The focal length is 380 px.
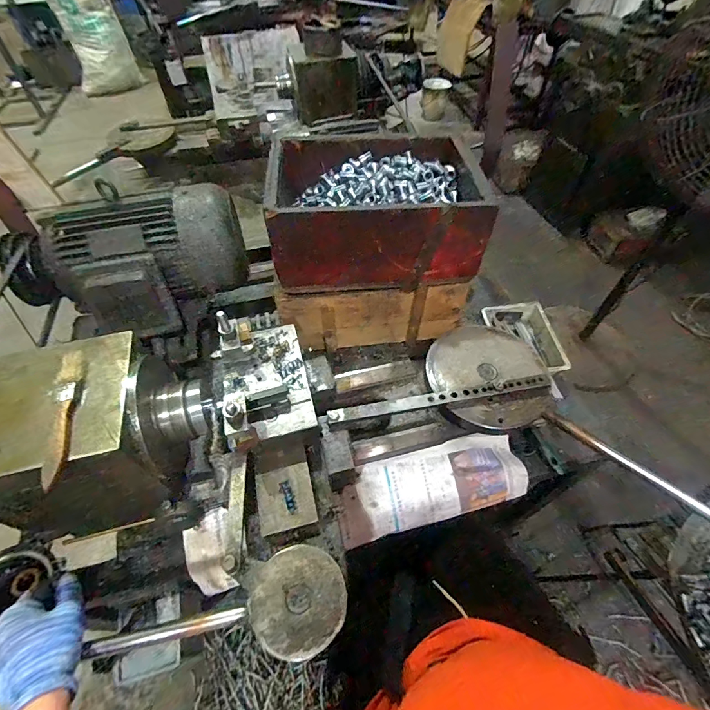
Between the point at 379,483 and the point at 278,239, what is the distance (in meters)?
0.410

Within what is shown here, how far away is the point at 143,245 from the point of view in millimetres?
616

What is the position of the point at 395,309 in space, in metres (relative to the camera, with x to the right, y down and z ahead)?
(0.076, -0.086, 0.719)

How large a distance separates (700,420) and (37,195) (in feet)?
7.146

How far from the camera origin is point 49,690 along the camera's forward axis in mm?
348

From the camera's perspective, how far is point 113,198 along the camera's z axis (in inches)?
24.32

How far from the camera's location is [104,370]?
41.8cm

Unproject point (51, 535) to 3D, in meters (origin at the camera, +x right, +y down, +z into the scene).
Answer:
(-0.375, 0.222, 0.470)

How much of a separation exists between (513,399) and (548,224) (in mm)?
2318

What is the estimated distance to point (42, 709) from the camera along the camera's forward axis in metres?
0.329

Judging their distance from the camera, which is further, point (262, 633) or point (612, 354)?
point (612, 354)

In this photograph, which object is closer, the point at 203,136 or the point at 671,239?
the point at 203,136

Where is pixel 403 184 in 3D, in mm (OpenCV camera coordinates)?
(85, -298, 667)

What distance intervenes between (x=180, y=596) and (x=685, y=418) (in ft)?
5.885

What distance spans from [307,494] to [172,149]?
109.8cm

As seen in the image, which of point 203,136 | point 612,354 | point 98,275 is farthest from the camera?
point 612,354

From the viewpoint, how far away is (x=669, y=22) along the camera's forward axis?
1.595 metres

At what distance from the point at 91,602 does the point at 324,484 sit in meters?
0.391

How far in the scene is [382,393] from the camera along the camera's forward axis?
0.632 m

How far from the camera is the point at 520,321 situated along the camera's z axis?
86.1 centimetres

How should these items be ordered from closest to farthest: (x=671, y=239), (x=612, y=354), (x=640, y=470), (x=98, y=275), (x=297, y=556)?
(x=297, y=556), (x=640, y=470), (x=98, y=275), (x=612, y=354), (x=671, y=239)

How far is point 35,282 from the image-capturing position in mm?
657

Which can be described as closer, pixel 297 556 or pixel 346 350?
pixel 297 556
